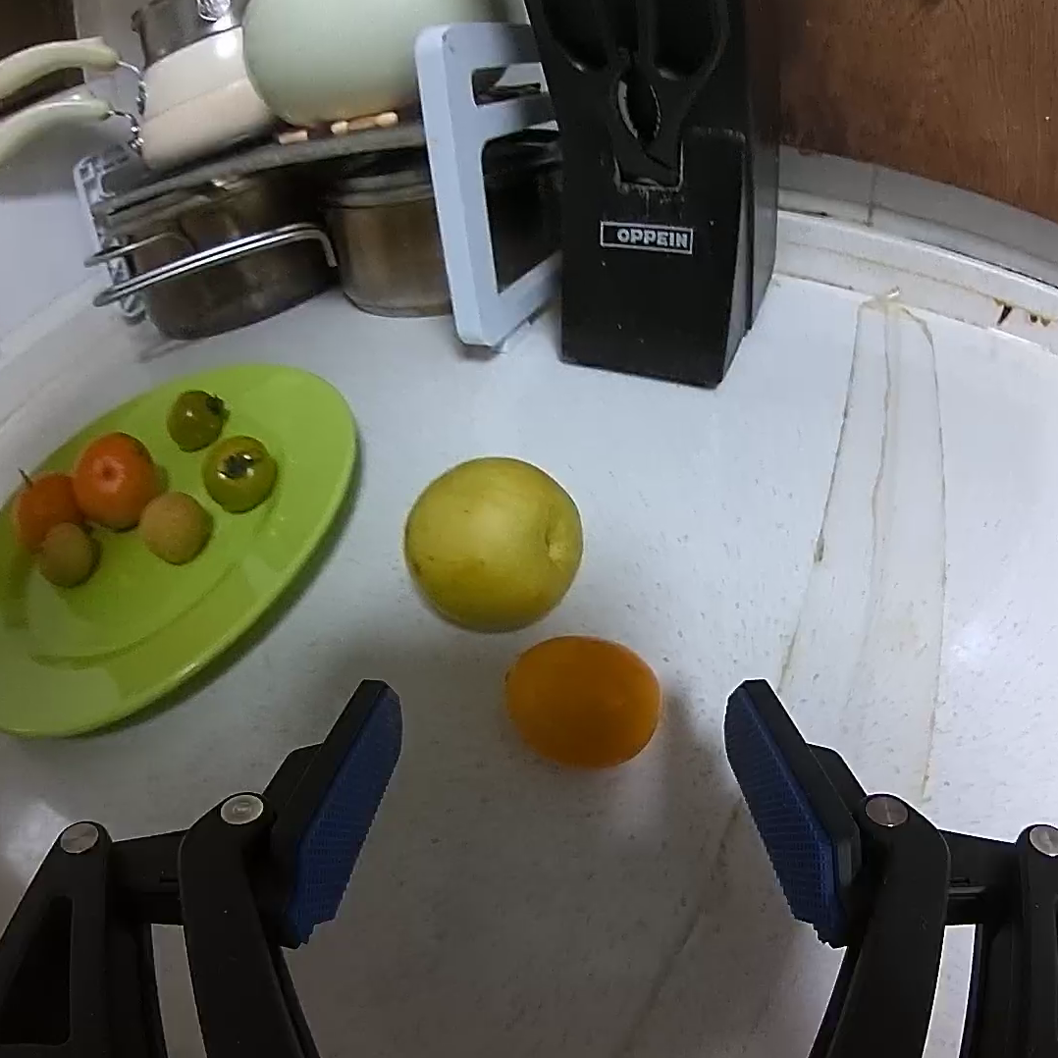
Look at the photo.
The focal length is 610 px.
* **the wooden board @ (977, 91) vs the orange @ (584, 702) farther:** The wooden board.
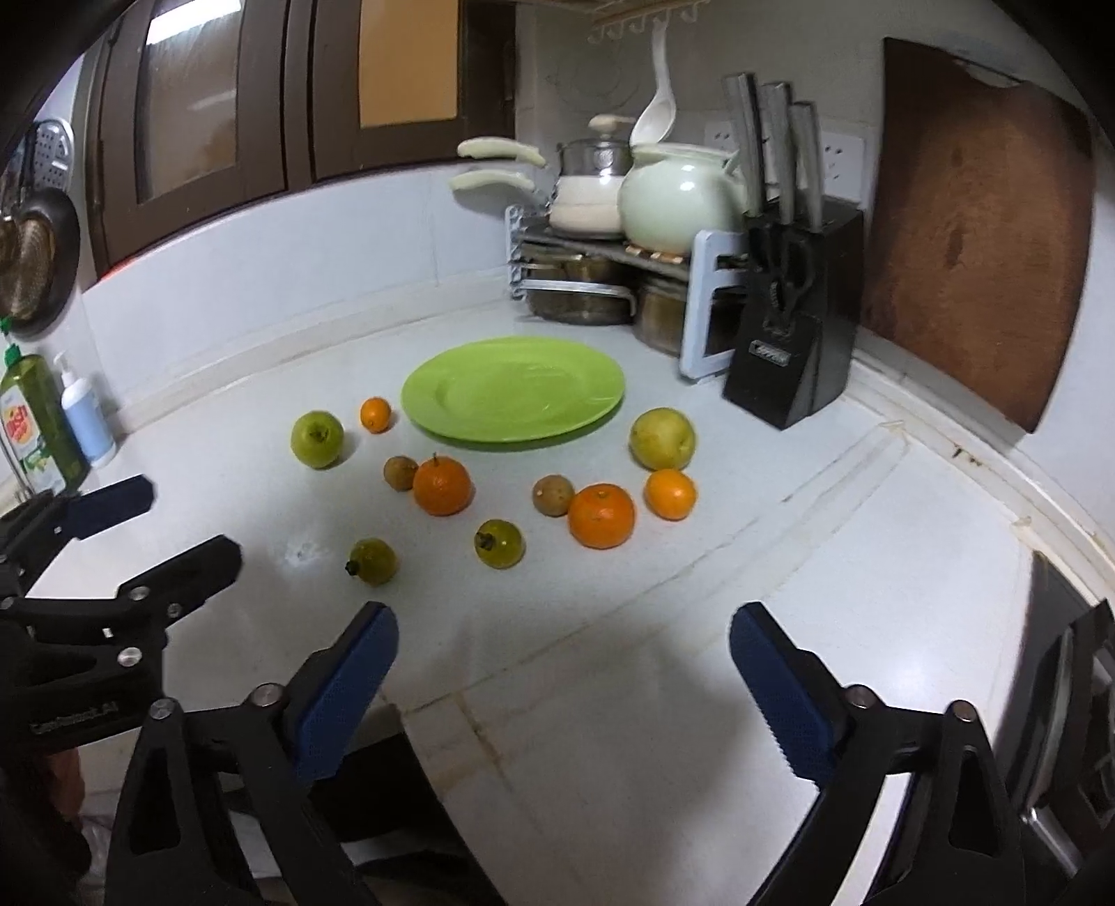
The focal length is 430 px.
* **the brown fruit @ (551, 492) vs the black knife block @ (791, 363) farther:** The black knife block.
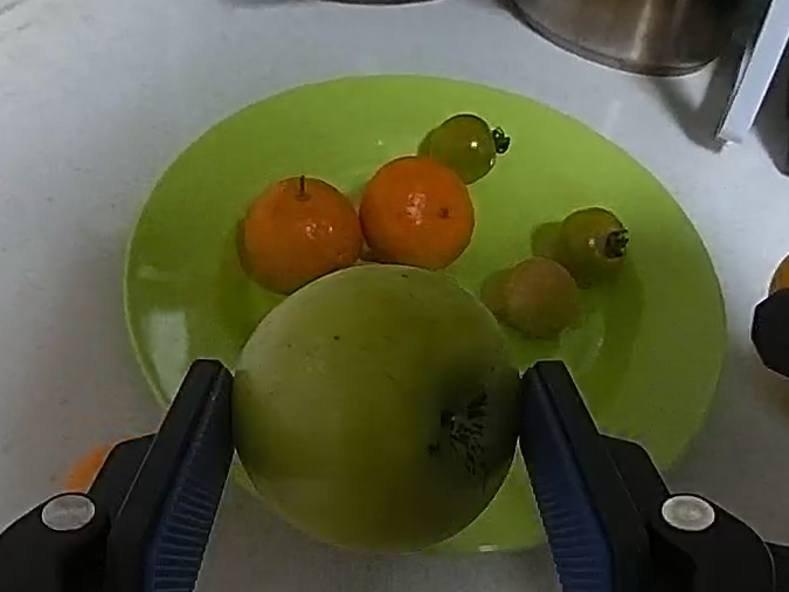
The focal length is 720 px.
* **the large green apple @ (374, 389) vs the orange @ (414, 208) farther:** The orange.
